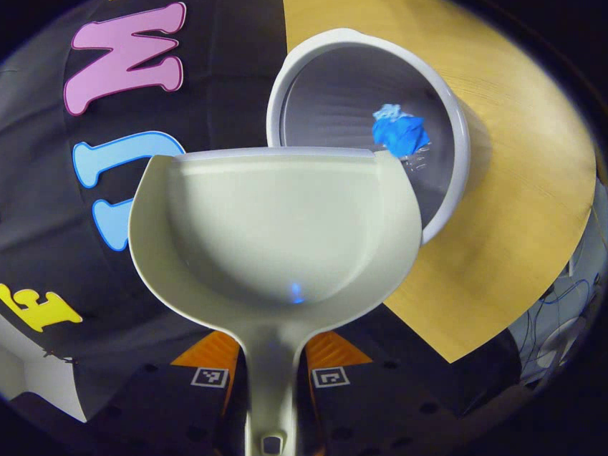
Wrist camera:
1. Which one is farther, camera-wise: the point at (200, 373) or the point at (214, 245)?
The point at (214, 245).
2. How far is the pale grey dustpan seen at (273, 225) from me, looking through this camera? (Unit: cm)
14.4cm.
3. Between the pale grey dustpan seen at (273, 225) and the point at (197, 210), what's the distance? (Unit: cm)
5.3cm.
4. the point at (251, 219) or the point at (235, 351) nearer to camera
The point at (235, 351).
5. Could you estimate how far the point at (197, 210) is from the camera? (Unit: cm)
14.0cm.
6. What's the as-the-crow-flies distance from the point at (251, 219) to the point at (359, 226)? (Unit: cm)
7.2cm.
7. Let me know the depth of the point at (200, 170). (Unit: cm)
14.1cm.
